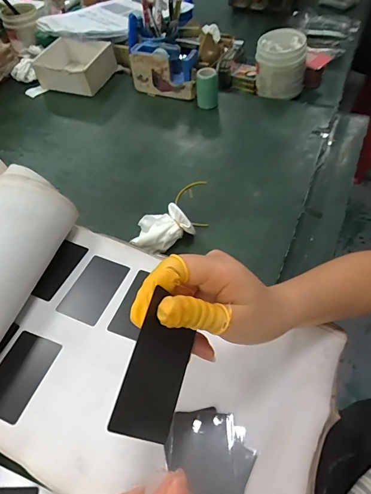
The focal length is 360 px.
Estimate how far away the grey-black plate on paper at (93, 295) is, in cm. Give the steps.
Opposite edges: (111, 261), (74, 319)
Physical size ≈ 8.3 cm
Size in pixels = √((111 − 74)² + (319 − 261)²) = 69 px
Depth = focal length × physical size ÷ size in pixels = 360 × 8.3 ÷ 69 = 43.3 cm
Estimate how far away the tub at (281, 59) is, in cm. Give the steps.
Opposite edges: (281, 28), (281, 99)
Physical size ≈ 13.7 cm
Size in pixels = 99 − 28 = 71 px
Depth = focal length × physical size ÷ size in pixels = 360 × 13.7 ÷ 71 = 69.5 cm
